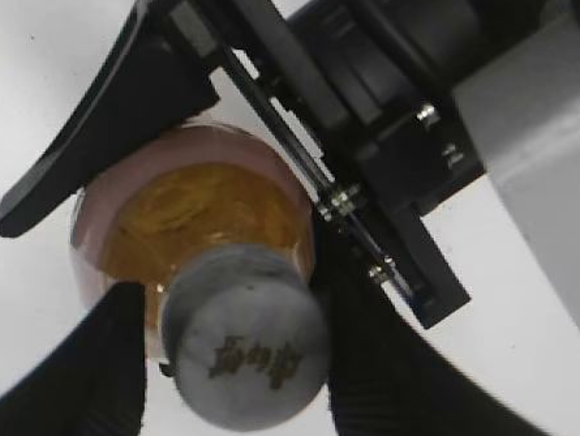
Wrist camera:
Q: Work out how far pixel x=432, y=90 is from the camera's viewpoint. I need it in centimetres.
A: 14.5
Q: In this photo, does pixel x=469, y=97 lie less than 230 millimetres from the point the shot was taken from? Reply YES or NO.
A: YES
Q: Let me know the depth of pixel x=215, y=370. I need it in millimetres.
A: 112
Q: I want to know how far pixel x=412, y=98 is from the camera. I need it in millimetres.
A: 145
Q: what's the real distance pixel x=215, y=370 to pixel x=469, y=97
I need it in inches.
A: 2.5
